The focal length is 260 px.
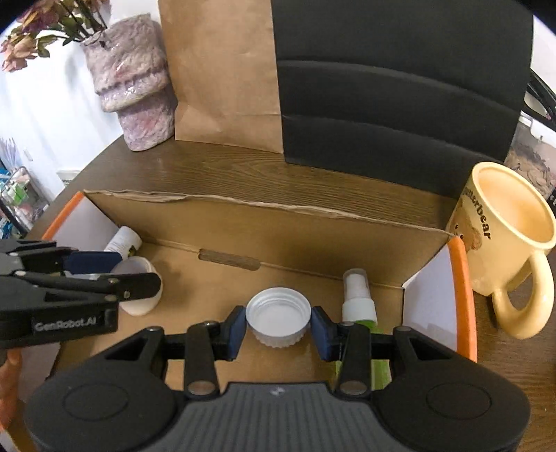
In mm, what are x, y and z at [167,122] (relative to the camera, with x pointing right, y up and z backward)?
(-194, 224, -381)

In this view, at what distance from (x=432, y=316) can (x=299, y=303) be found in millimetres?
82

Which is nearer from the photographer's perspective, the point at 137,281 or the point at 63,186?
the point at 137,281

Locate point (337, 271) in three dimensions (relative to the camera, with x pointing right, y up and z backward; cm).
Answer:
(4.4, -1.5, -19.1)

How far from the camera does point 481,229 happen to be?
0.146 metres

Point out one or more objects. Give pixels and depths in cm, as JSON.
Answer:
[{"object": "wooden table", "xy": [243, 174], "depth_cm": 30.2}, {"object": "white cap", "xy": [278, 316], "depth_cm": 14.4}]

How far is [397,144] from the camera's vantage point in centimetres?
23.2

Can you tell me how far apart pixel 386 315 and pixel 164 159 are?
36.7cm

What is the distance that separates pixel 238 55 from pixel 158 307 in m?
0.295

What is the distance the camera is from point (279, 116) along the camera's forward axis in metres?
0.287

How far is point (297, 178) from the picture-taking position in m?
0.286

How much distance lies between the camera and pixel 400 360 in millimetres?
70

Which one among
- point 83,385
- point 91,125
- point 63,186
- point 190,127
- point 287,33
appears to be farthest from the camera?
point 63,186

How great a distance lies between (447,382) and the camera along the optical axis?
50 mm

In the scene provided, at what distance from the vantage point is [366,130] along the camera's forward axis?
0.237 m

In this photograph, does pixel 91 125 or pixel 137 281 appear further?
pixel 91 125

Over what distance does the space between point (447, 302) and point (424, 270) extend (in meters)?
0.040

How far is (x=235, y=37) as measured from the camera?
0.755 feet
